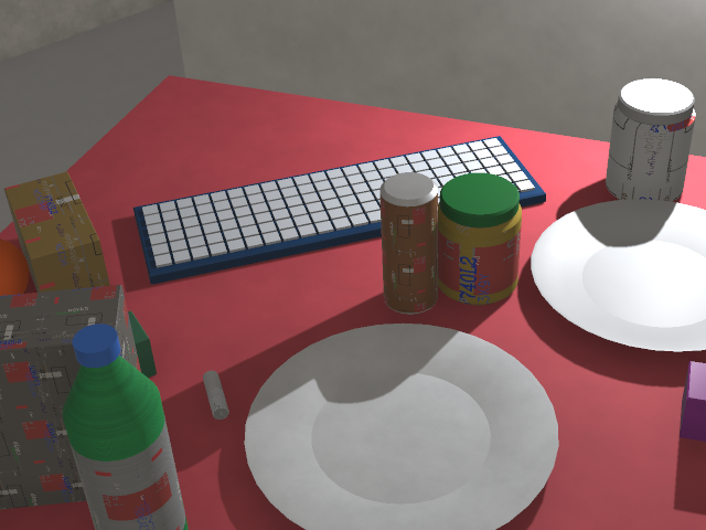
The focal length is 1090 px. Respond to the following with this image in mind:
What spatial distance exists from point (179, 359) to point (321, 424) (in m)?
0.17

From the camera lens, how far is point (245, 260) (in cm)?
112.3

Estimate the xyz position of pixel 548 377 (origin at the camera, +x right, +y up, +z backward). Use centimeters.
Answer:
(17.6, -10.0, -97.8)

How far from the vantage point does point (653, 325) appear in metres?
1.02

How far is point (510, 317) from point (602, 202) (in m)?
0.20

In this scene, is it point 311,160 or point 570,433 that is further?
point 311,160

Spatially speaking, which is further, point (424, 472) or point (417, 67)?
point (417, 67)

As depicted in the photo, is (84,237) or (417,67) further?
(417,67)

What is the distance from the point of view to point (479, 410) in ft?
3.10

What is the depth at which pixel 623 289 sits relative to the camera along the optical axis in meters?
1.06

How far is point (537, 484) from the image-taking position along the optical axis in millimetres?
863

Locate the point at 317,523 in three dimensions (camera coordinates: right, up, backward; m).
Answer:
(-0.028, -0.200, -0.842)

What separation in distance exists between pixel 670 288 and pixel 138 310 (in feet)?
1.71

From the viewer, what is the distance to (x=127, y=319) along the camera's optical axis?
85.0cm

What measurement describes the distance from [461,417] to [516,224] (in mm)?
196

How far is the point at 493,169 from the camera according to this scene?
1.22 metres

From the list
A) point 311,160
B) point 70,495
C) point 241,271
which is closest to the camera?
point 70,495

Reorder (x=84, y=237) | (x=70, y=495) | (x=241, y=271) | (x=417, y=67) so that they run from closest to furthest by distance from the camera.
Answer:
(x=70, y=495) → (x=84, y=237) → (x=241, y=271) → (x=417, y=67)

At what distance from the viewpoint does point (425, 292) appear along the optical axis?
103.8cm

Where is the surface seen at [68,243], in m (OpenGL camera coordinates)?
(-0.272, 0.021, -1.046)

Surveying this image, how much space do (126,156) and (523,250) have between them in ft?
1.64

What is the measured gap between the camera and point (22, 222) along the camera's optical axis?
1.08 meters

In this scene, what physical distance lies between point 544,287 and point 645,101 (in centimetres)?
23.8
